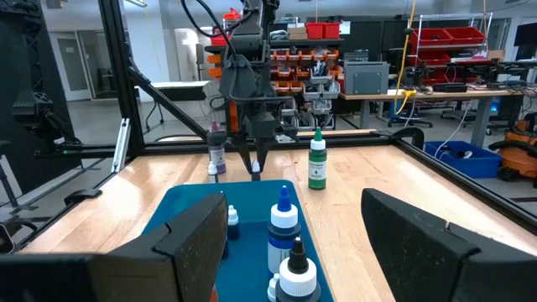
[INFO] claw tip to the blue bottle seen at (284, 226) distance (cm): 17
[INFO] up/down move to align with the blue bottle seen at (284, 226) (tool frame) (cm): down 11
